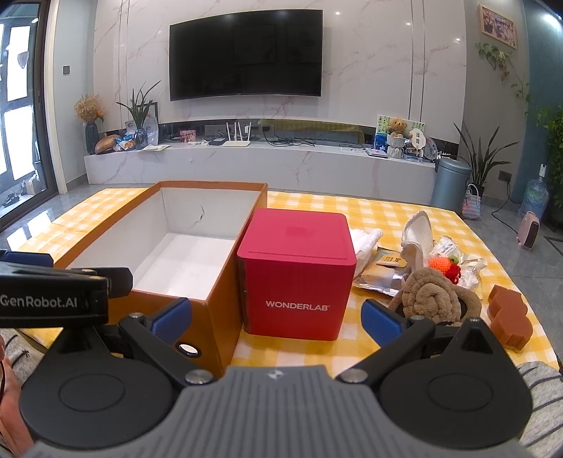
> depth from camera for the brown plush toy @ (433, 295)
The brown plush toy @ (433, 295) sits about 10.0 in away.
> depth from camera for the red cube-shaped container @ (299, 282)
The red cube-shaped container @ (299, 282) sits about 10.0 in away.
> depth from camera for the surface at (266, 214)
The surface at (266, 214) sits about 13.0 in away.
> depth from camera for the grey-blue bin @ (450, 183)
The grey-blue bin @ (450, 183) sits about 56.6 in away.
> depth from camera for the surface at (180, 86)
The surface at (180, 86) sits about 68.5 in away.
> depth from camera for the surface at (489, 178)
The surface at (489, 178) sits about 68.8 in away.
